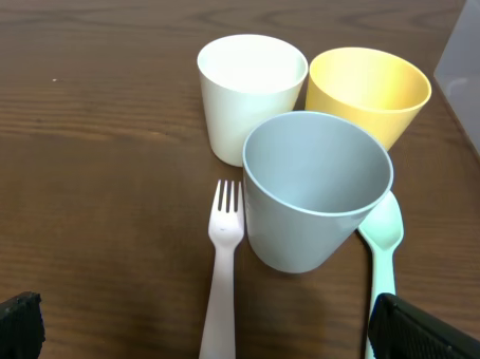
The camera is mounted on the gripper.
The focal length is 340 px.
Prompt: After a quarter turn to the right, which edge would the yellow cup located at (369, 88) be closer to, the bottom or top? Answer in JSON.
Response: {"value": "bottom"}

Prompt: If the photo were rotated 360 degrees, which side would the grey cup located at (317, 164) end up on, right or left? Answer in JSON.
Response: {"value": "right"}

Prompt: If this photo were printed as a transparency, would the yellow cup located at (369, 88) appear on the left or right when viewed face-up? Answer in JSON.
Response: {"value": "right"}

